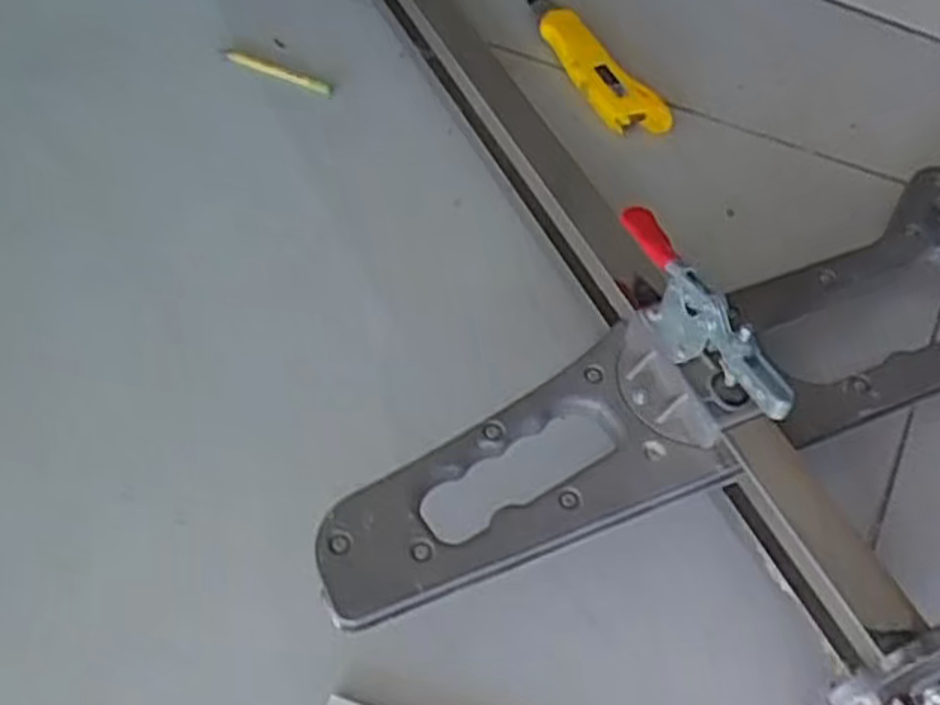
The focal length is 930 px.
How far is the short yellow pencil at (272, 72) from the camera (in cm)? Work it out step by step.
Opposite edges: (223, 52), (333, 91)
Real size parallel to the image plane ≈ 8.5 cm
Size in the image = √((333 - 223)² + (91 - 52)²) = 117 px
Depth = focal length × real size / size in the image = 930 × 8.5 / 117 = 67.6 cm
